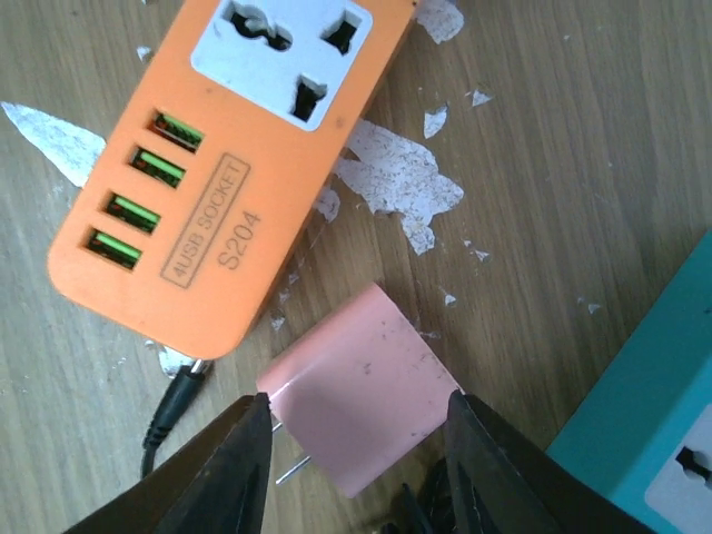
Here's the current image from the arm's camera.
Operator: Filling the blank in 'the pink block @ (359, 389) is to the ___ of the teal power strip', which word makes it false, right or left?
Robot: Right
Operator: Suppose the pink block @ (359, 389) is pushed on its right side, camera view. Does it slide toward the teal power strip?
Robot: No
